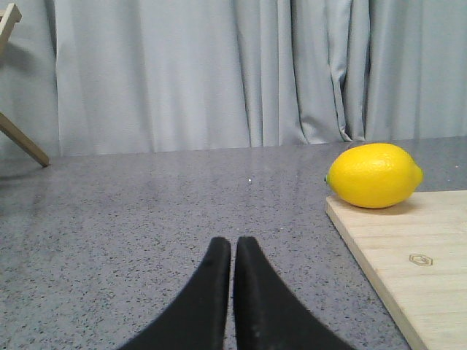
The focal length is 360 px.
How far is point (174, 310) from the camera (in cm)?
7.3
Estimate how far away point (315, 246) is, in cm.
34.6
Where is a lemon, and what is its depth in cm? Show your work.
Position in the image: (373, 175)
Opposite edges: (348, 201), (401, 148)
Size in pixels = √((401 − 348)² + (201 − 148)²) = 75 px
Physical size ≈ 7.3 cm
Depth = focal length × physical size ÷ size in pixels = 360 × 7.3 ÷ 75 = 35.0 cm
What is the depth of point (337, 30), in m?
0.66
